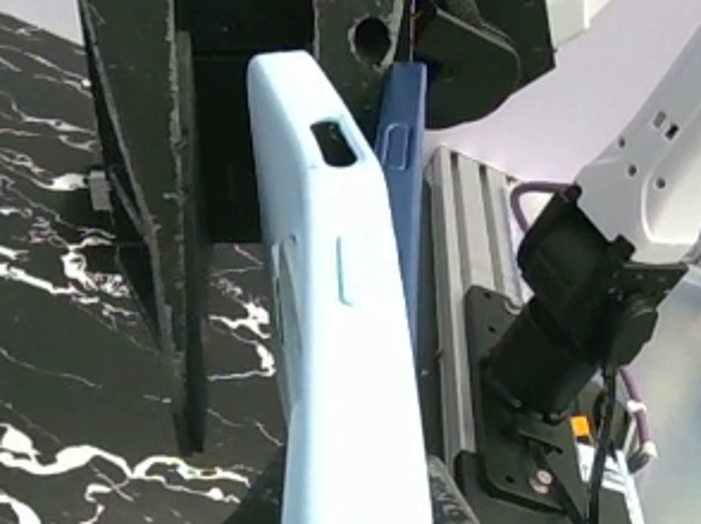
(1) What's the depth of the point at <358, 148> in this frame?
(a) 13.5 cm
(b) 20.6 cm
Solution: a
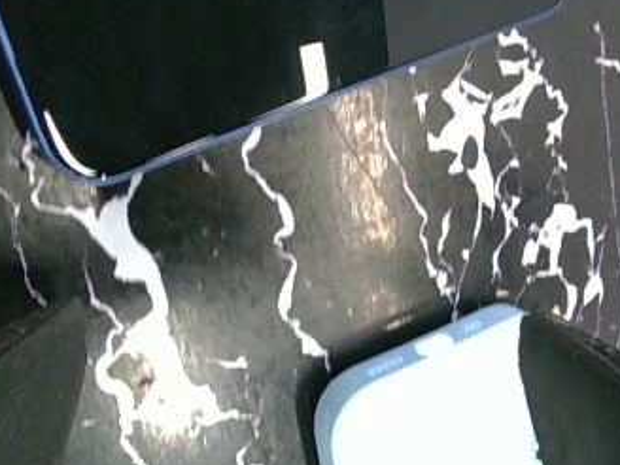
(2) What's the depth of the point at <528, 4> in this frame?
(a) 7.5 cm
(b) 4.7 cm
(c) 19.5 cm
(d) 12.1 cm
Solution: c
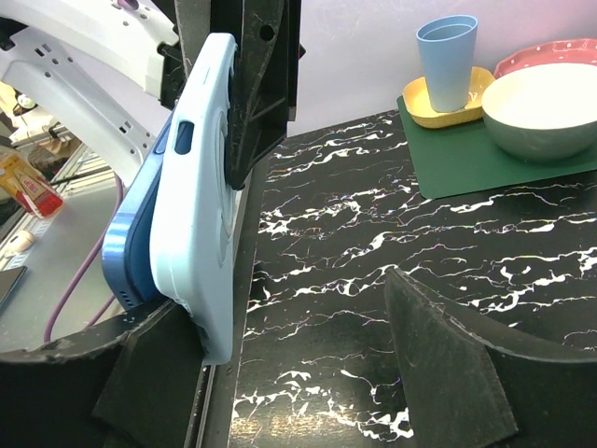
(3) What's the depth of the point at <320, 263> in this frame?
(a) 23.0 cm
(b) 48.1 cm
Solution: b
